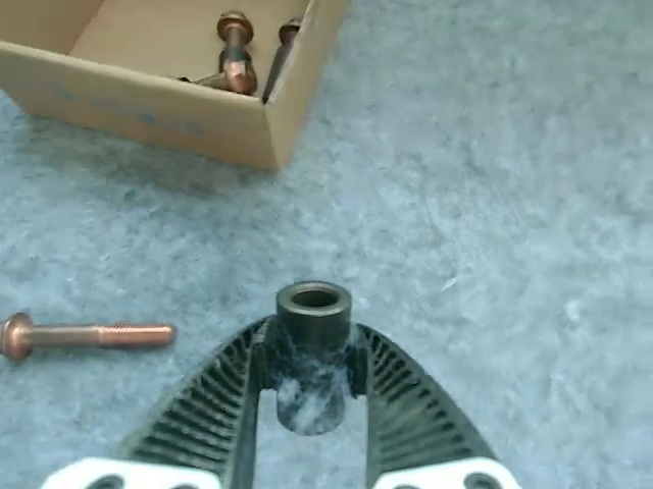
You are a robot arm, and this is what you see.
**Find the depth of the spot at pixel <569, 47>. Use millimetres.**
The depth is 259 mm.

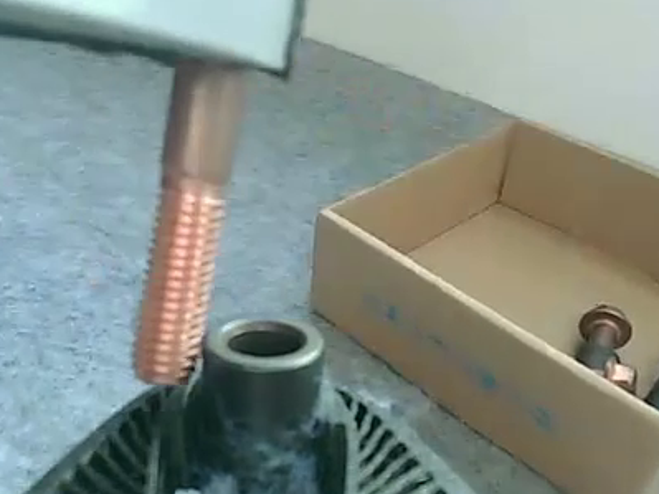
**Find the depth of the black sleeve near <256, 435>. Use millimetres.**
The depth is 107 mm.

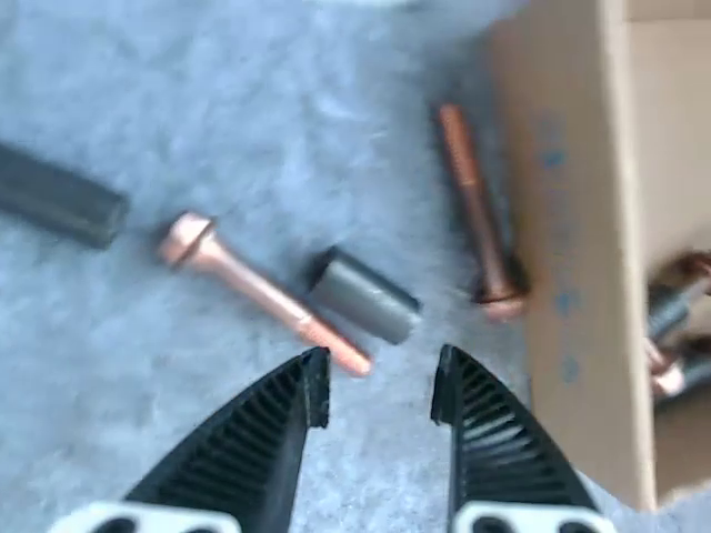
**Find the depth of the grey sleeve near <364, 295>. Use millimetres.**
The depth is 148 mm.

